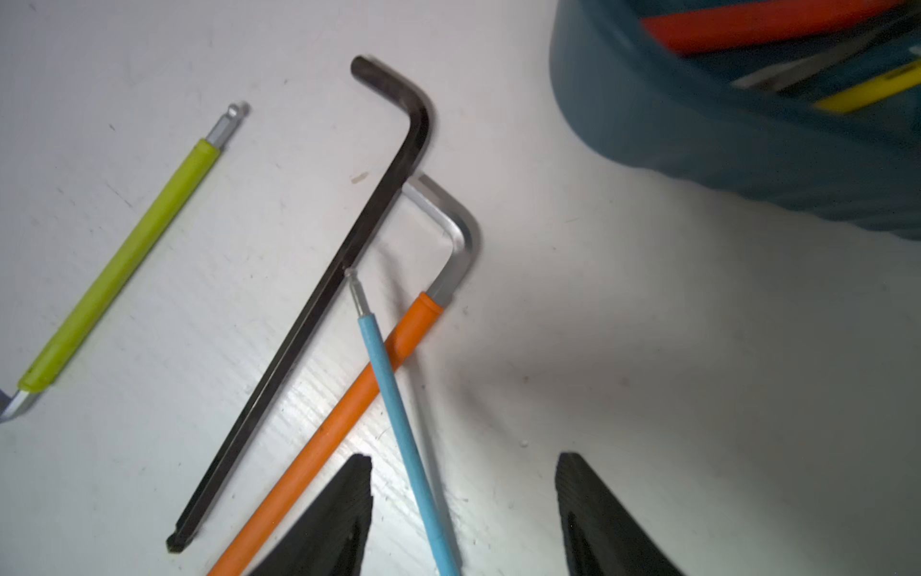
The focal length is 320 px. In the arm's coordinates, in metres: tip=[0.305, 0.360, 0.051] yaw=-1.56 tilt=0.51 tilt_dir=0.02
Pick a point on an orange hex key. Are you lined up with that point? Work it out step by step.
Orange hex key: at (427, 195)
Going straight down, the gripper lands at: (463, 420)
Error right in the image ≈ -0.016 m
Error up in the image ≈ 0.087 m
Image right, in the arm's axes = (cos(yaw), sin(yaw)) = (cos(-1.56), sin(-1.56)) = (0.011, -1.000)
Image up, in the arm's axes = (-sin(yaw), cos(yaw)) = (1.000, 0.011)
Move = error right × image right + error up × image up = -0.016 × (0.011, -1.000) + 0.087 × (1.000, 0.011) = (0.087, 0.017) m
Goal = tip + move = (0.305, 0.360) + (0.087, 0.017) = (0.392, 0.377) m
Length of the move = √(0.087² + 0.017²) = 0.089 m
Lined up (within 0.02 m)? 0.089 ≥ 0.02, so no
